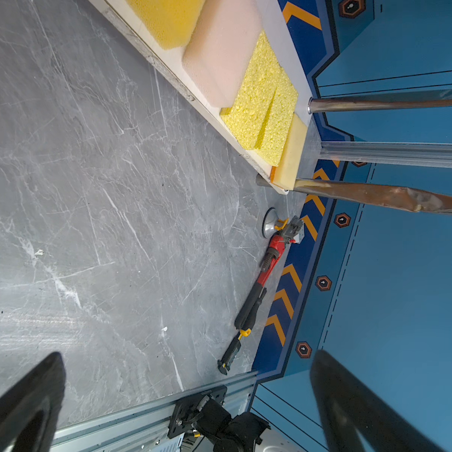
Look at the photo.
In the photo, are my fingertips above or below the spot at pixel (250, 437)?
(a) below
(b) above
b

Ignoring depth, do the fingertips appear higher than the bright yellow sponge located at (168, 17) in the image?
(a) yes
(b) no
b

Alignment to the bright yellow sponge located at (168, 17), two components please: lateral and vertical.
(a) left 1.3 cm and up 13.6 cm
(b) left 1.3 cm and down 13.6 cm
a

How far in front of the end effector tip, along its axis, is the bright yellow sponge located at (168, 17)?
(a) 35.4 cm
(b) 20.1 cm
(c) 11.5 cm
b

